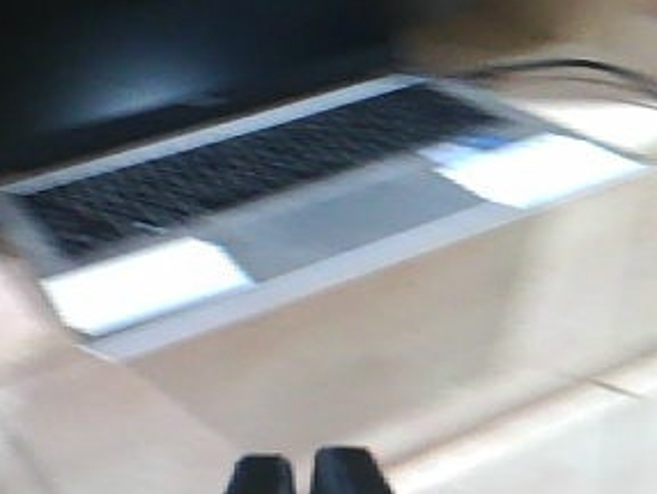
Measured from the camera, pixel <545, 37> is 84.5 cm away.
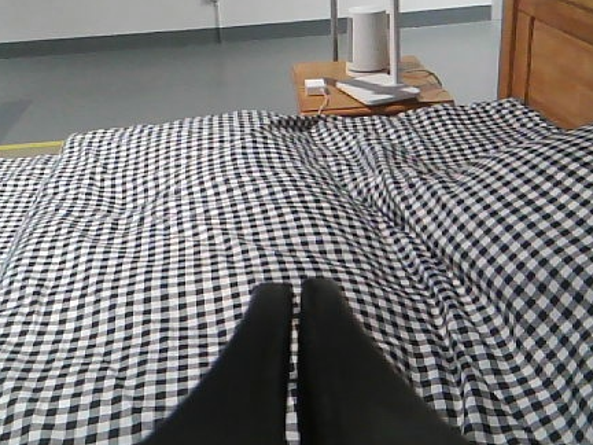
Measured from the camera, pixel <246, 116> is 142.4 cm away.
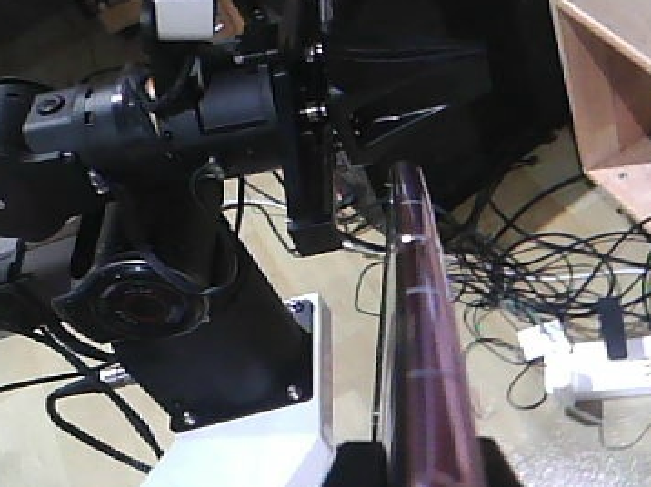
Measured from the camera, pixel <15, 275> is 48.1 cm away.
